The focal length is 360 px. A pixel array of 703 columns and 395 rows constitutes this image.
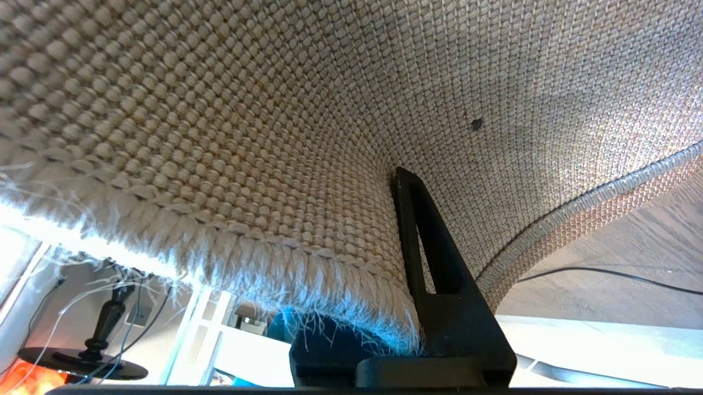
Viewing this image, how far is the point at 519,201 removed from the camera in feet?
0.495

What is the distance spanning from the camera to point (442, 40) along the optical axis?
0.102 metres

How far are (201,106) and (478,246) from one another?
0.125 meters

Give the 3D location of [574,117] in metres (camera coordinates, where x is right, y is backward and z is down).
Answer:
(0.082, -0.129, -0.031)

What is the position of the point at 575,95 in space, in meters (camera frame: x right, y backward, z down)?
(0.078, -0.123, -0.037)

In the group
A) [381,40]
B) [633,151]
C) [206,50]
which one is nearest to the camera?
[206,50]

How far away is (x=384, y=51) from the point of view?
10.0cm

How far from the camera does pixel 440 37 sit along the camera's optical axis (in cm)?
10.1

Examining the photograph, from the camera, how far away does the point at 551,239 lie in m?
0.161

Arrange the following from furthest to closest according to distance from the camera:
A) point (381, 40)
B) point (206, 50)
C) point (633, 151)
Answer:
point (633, 151) > point (381, 40) > point (206, 50)

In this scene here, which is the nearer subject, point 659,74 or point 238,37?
point 238,37

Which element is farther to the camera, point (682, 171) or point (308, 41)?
point (682, 171)

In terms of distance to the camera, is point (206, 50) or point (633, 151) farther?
point (633, 151)

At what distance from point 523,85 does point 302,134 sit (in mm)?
76

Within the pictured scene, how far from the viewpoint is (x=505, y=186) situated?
144 mm

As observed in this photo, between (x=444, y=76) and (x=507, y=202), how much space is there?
0.220 ft

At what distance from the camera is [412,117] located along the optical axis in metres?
0.117

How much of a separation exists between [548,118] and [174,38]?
0.121 m

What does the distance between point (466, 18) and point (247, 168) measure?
76 millimetres

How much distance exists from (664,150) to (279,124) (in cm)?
16.0

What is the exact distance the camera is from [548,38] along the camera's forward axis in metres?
0.109

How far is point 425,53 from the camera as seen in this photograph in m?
0.103

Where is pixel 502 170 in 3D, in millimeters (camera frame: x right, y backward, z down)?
(59, -139, -12)
